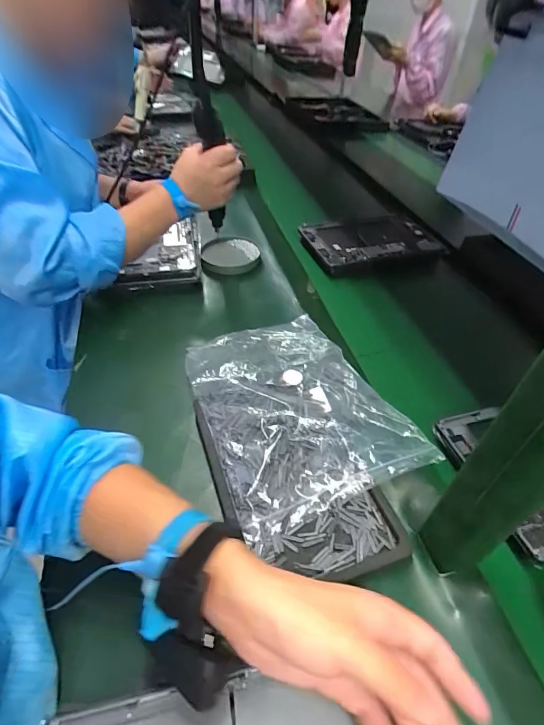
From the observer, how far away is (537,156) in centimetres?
81.0

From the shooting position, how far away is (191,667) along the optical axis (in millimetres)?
246

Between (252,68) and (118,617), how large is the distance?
2.30 meters

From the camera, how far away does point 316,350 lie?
1.850 feet

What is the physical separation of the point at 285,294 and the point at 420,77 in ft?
6.21

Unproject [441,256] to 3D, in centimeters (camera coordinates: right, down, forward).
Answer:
(34.0, -21.2, 80.2)

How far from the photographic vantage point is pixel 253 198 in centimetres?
91.7

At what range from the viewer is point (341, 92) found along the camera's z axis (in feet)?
6.10

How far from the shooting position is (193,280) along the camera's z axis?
66.9cm

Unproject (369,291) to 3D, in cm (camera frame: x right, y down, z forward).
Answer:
(17.3, -12.6, 70.7)

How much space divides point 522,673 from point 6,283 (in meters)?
0.70

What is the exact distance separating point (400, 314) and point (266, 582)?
520 millimetres

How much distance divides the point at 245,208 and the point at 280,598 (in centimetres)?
80.9

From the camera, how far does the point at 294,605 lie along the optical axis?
223 millimetres

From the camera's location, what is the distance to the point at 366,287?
0.72 m

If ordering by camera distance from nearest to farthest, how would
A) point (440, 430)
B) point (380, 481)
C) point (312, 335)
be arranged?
point (380, 481)
point (440, 430)
point (312, 335)

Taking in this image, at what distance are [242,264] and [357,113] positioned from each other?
1017 mm

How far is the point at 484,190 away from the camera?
88.8cm

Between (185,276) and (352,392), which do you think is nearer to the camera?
(352,392)

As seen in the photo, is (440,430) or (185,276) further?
(185,276)

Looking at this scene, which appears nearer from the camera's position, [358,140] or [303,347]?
[303,347]

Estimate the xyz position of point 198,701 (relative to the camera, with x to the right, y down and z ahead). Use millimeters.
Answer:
(-45, 208, 245)

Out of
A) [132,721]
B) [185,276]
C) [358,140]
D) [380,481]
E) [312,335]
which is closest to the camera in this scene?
[132,721]
